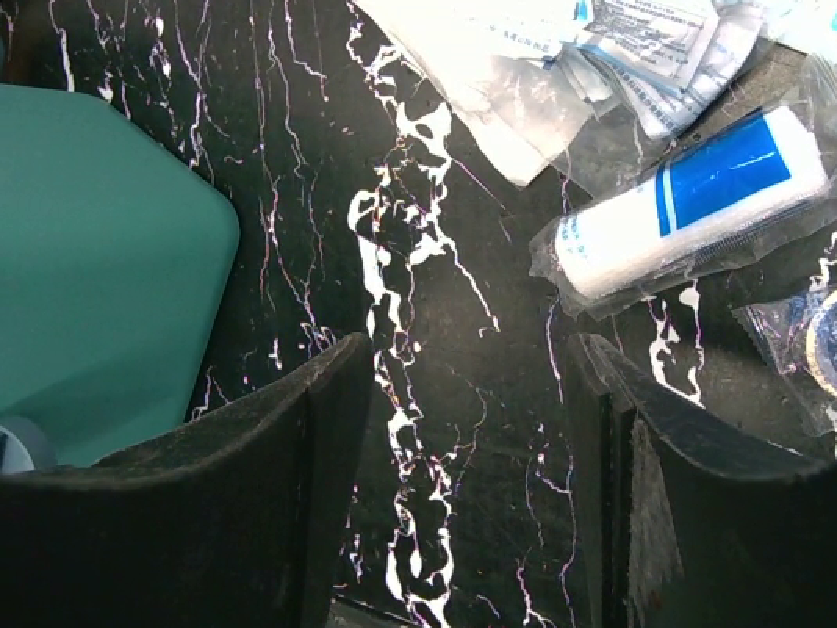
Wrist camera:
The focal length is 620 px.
[INFO] the bandage roll at pixel <759, 168> long side: 8 cm
[INFO] the bandage roll at pixel <759, 168> width (real): 3 cm
[INFO] the bandage roll at pixel <759, 168> z distance from camera: 17 cm
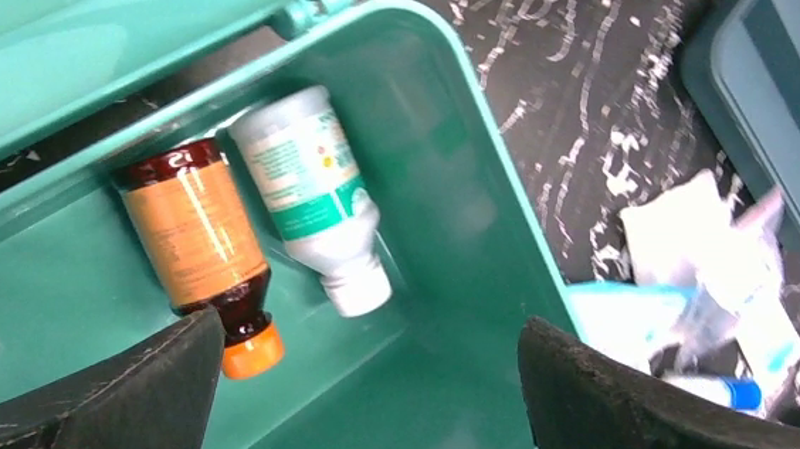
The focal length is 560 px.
[INFO] the white bottle at pixel <291, 142> long side: 10 cm
[INFO] the white bottle at pixel <291, 142> width (real): 4 cm
[INFO] the brown bottle at pixel <180, 196> z distance from camera: 21 cm
